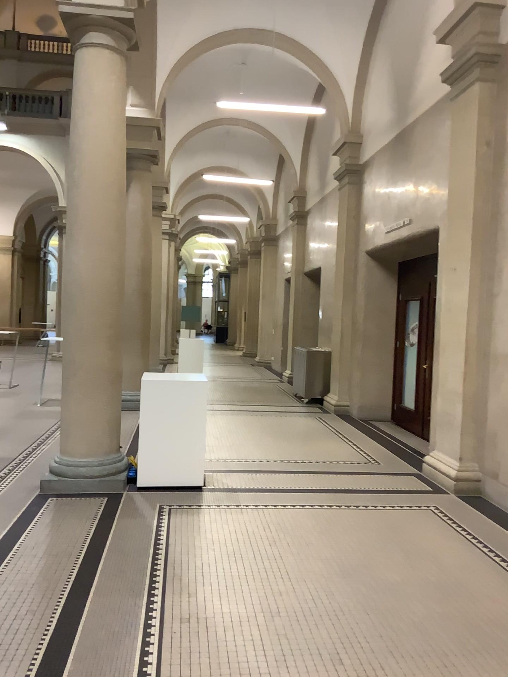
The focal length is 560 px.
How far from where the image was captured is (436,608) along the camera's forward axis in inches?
124

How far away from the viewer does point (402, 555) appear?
12.6 feet

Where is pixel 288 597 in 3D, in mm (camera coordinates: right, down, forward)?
(201, 1515, 3201)

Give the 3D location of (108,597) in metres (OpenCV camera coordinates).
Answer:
(-0.80, 1.47, 3.11)

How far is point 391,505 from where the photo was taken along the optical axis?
488 centimetres

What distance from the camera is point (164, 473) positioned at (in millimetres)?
4824

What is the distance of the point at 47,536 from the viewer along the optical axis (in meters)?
3.88

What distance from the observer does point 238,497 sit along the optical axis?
4.84 m

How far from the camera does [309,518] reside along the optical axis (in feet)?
14.6

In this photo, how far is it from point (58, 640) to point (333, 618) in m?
1.39

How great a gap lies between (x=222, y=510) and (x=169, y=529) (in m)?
0.56

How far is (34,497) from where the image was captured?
4605mm

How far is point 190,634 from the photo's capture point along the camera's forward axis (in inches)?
110

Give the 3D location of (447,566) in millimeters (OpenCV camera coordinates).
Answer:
(1285, 1555, 3730)
